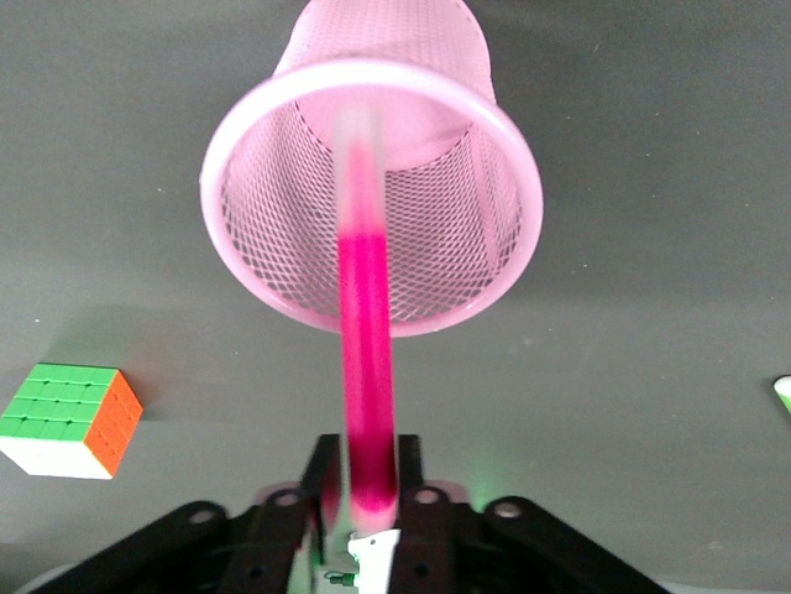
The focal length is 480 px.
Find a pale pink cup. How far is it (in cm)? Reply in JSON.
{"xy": [261, 235], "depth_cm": 15.0}
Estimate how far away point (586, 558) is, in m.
0.093
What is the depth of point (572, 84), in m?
0.191
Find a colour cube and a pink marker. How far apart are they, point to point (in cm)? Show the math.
Colour cube: at (72, 417), depth ≈ 32.3 cm
Pink marker: at (367, 347), depth ≈ 13.0 cm
Gap across the image ≈ 22.4 cm
Depth gap = 32.3 − 13.0 = 19.3 cm
Distance = √(gap across the image² + depth gap²) = √(22.4² + 19.3²) = 29.6 cm
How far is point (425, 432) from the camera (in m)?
0.406
